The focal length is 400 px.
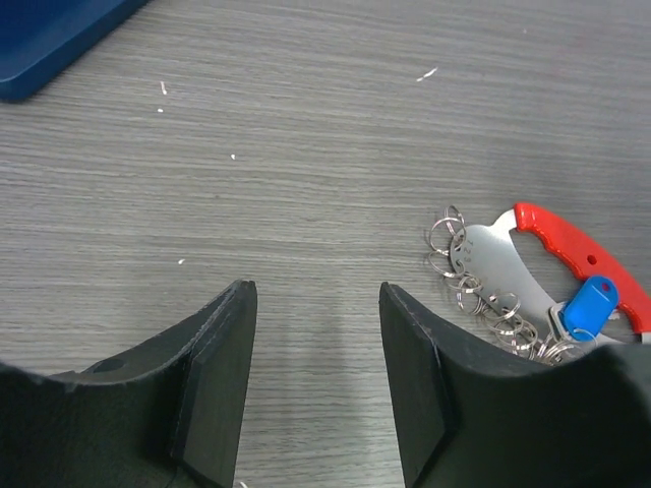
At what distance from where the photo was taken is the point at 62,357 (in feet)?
0.625

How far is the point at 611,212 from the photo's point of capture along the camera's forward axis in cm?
27.6

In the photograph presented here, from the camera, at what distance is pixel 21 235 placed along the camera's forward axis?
0.682 feet

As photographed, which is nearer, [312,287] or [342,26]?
[312,287]

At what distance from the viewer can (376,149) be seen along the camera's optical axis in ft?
0.864

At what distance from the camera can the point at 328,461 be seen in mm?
193

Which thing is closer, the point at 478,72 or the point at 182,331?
the point at 182,331

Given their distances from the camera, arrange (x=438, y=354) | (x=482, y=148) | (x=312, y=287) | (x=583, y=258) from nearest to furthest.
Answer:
(x=438, y=354)
(x=312, y=287)
(x=583, y=258)
(x=482, y=148)

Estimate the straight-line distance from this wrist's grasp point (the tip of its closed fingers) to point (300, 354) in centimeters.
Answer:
7.2

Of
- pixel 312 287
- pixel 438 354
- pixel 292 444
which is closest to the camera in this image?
pixel 438 354

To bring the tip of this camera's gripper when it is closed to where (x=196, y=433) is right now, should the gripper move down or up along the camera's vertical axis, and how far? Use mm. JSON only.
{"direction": "down", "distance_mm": 20}

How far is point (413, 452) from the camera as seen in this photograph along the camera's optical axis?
10.0 cm

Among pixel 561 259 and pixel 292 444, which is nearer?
pixel 292 444

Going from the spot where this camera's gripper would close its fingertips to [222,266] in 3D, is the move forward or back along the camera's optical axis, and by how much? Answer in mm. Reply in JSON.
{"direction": "forward", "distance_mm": 70}

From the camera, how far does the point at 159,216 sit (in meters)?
0.224

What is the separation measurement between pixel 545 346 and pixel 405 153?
14.7 cm

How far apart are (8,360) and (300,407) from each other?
140mm

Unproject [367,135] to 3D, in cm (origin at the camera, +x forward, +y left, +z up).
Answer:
(26.6, -2.8, 7.4)

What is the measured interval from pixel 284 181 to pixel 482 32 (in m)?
0.219

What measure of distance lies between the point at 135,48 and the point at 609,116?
1.163 ft

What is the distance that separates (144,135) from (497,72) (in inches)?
10.31

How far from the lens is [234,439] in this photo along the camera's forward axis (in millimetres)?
114

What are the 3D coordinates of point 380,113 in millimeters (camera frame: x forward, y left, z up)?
(275, -38, 92)

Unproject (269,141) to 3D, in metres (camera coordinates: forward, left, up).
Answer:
(0.253, 0.036, 0.066)

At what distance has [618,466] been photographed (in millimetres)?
36

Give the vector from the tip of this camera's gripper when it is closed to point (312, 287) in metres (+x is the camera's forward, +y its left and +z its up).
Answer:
(0.074, 0.004, -0.005)

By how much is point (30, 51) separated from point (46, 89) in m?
0.028
